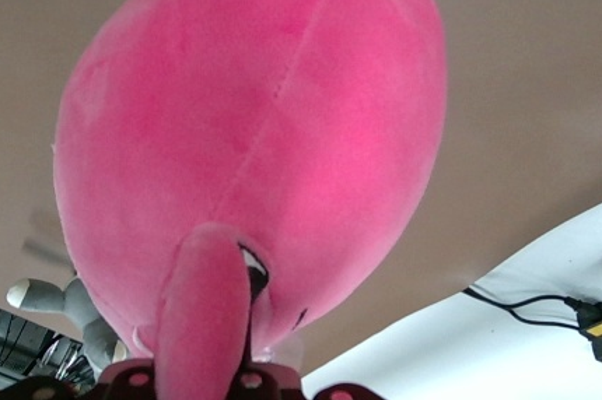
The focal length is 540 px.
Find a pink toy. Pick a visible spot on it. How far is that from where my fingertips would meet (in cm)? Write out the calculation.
Where the fingertips would meet: at (209, 364), depth ≈ 16.4 cm
Pink toy: at (254, 111), depth ≈ 14.2 cm
Ahead = object depth − fingertip depth = 14.2 − 16.4 = -2.2 cm
Right of the fingertips ≈ 1.3 cm
Down from the fingertips ≈ -7.5 cm
Straight-line distance = √(ahead² + right² + down²) = √((-2.2)² + 1.3² + (-7.5)²) = 7.9 cm
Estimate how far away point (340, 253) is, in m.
0.149
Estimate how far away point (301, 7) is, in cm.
15.4
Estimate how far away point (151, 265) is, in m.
0.134
